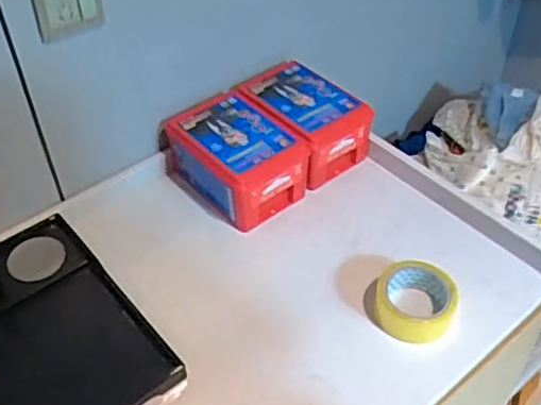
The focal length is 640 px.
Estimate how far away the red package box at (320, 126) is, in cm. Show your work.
Edge pixels: (279, 63), (354, 166)
Real size ≈ 21.4 cm
Size in pixels = √((354 − 279)² + (166 − 63)²) = 127 px
Depth = focal length × real size ÷ size in pixels = 640 × 21.4 ÷ 127 = 107.8 cm
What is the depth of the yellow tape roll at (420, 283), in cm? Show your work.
Edge pixels: (371, 301), (459, 301)
Real size ≈ 11.5 cm
Size in pixels = 459 − 371 = 88 px
Depth = focal length × real size ÷ size in pixels = 640 × 11.5 ÷ 88 = 83.6 cm
